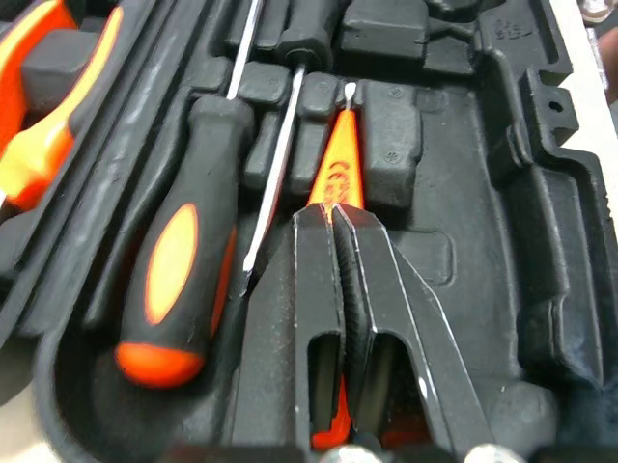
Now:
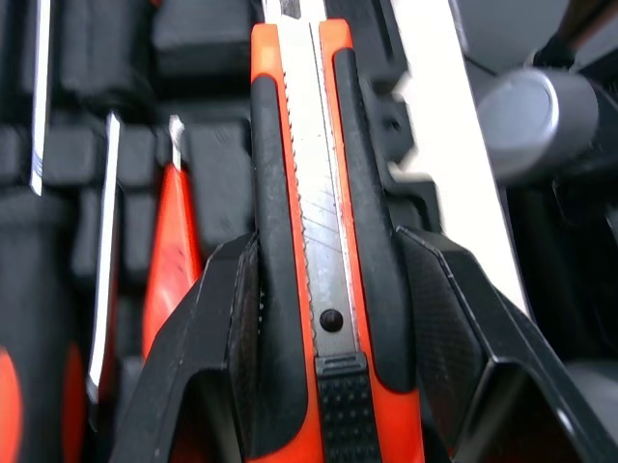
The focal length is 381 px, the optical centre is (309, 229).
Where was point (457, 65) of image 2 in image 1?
[598, 93]
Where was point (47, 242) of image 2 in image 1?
[236, 136]
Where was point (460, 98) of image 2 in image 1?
[601, 119]
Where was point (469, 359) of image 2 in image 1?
on the gripper
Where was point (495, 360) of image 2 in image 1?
on the gripper
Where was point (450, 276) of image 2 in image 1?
on the gripper
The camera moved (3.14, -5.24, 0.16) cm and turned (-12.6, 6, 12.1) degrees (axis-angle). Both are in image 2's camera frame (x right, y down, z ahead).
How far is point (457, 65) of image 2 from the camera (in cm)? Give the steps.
In image 1: (598, 93)
Lens distortion: small
With the camera's turn undone = (598, 93) rotated by (12.6, -6, -12.1) degrees = (526, -56)
Disparity in y = -56 − 65 = -121 px
Pixels from centre = -56 − 229 = -285 px
Depth = (focal length × move down − pixels from centre × move ahead) ÷ disparity = (381 × (-5.24) − (-285) × 0.16) ÷ (-121) = (-1996.44 − (-45.6)) ÷ (-121) = -1950.84 ÷ (-121) = 16.1 cm
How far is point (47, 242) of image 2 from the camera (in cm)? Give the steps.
In image 1: (236, 136)
Lens distortion: small
With the camera's turn undone = (236, 136) rotated by (12.6, -6, -12.1) degrees = (157, 61)
Disparity in y = 61 − 242 = -181 px
Pixels from centre = 61 − 229 = -168 px
Depth = (focal length × move down − pixels from centre × move ahead) ÷ disparity = (381 × (-5.24) − (-168) × 0.16) ÷ (-181) = (-1996.44 − (-26.88)) ÷ (-181) = -1969.56 ÷ (-181) = 10.9 cm
